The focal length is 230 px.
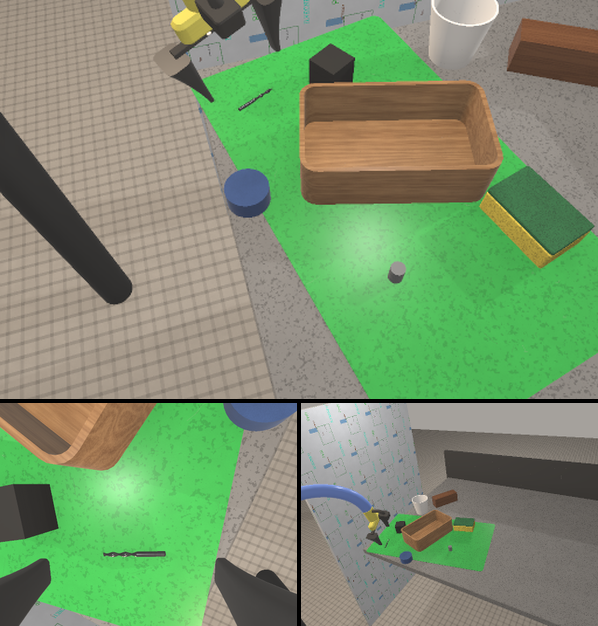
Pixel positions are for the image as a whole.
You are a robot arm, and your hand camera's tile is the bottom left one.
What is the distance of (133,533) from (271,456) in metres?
0.129

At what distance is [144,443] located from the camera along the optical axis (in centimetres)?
19.4

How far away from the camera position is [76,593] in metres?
0.230

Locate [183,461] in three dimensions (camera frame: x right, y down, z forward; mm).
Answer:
(29, -44, 189)

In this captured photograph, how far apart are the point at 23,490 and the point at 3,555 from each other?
0.101 m

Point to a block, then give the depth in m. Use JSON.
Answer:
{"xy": [26, 512], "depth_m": 0.187}

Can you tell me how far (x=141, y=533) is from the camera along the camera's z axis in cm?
20.6

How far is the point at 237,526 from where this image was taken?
0.614 feet

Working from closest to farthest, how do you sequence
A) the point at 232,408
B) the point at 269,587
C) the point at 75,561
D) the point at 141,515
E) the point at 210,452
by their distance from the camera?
the point at 269,587 → the point at 232,408 → the point at 210,452 → the point at 141,515 → the point at 75,561

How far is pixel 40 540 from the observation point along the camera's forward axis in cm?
23.1

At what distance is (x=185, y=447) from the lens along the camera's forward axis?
187mm

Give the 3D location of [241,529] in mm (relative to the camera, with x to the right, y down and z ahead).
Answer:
(409, 65, 990)

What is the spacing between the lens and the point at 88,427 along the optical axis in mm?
133

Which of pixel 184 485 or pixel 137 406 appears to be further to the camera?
pixel 184 485

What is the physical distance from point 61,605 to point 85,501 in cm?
11.3

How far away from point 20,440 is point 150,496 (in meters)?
0.105

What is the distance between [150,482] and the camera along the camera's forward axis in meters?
0.197
